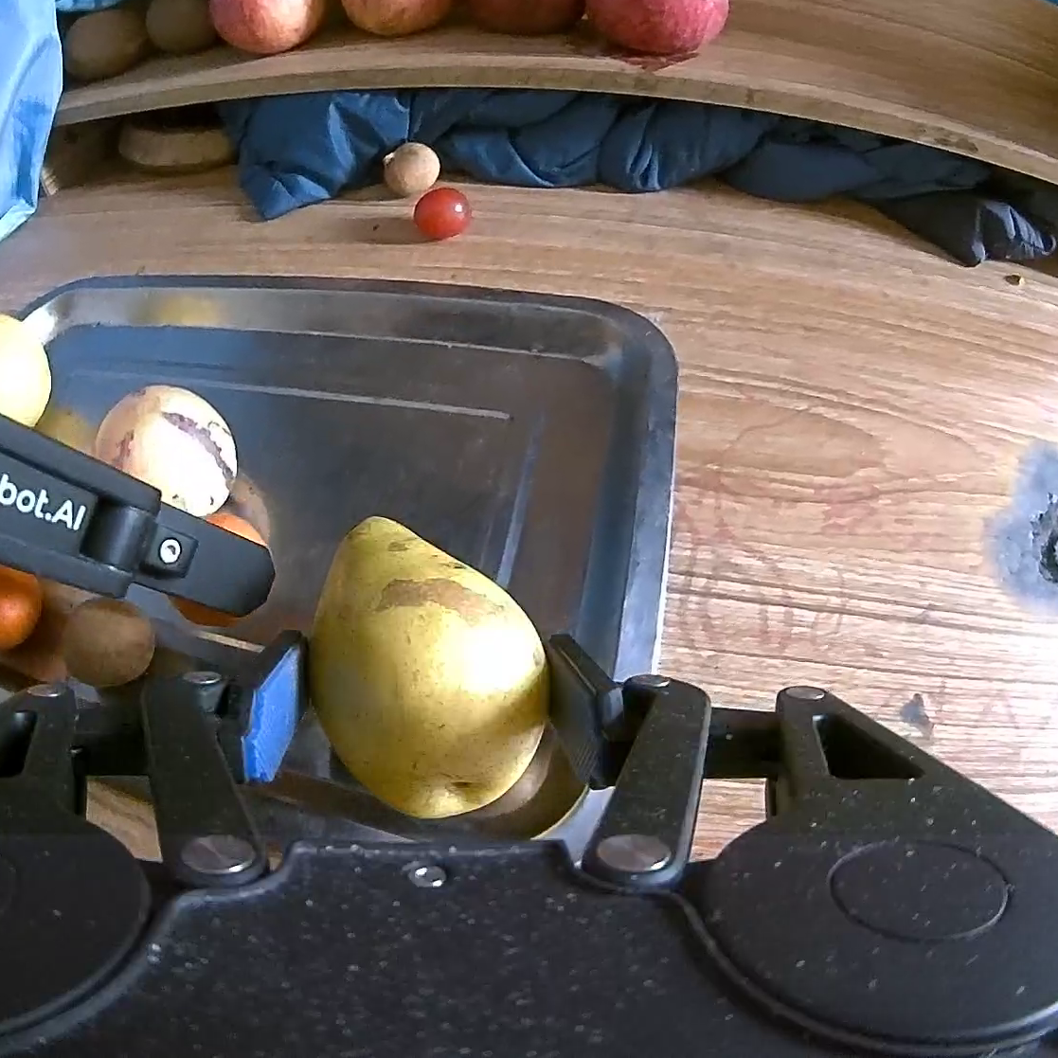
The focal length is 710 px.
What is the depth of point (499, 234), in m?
0.316
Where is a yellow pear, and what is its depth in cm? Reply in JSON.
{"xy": [426, 666], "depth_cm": 11.8}
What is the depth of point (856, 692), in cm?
16.5
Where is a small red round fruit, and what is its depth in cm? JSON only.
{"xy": [442, 213], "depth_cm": 30.5}
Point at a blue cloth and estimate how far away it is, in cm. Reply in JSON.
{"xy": [305, 149], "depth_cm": 34.1}
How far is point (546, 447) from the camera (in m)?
0.233
